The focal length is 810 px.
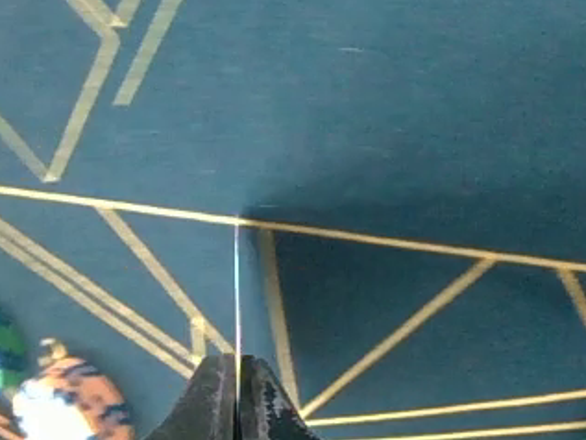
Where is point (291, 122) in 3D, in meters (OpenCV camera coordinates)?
(-0.001, -0.021, 0.182)

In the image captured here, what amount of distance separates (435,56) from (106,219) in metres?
0.12

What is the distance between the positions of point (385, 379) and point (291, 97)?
7.1 centimetres

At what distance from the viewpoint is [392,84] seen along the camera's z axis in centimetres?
16.4

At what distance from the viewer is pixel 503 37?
147mm

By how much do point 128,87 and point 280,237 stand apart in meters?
0.06

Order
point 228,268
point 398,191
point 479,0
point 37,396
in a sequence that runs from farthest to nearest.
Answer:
point 37,396, point 228,268, point 398,191, point 479,0

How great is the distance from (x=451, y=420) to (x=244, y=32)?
0.10 metres

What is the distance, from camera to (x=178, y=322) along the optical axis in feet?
0.77

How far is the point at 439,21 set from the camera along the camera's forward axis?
15.3 centimetres

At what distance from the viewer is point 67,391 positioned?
0.26 meters

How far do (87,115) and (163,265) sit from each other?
0.152 feet

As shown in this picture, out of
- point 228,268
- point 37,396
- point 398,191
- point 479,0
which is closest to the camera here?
point 479,0

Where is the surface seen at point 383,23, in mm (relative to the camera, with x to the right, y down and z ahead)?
(17, -38, 160)

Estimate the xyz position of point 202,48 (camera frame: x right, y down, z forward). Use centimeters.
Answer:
(-2.1, -3.9, 18.9)

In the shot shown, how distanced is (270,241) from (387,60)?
2.26 inches

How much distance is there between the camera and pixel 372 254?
183 millimetres

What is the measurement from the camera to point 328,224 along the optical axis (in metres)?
0.19

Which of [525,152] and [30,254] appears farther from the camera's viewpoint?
[30,254]

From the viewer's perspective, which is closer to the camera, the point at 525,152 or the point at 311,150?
the point at 525,152

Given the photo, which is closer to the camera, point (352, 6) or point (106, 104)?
point (352, 6)

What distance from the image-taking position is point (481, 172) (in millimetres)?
159

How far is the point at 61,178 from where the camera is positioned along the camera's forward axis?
0.24 m
